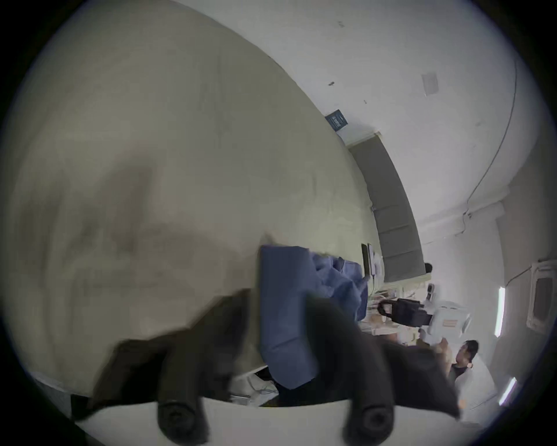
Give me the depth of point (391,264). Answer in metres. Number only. 0.873
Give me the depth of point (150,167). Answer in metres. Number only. 0.115
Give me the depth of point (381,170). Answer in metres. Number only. 1.050
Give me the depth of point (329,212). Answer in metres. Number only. 0.420
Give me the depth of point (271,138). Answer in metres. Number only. 0.283
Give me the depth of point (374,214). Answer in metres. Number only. 1.013
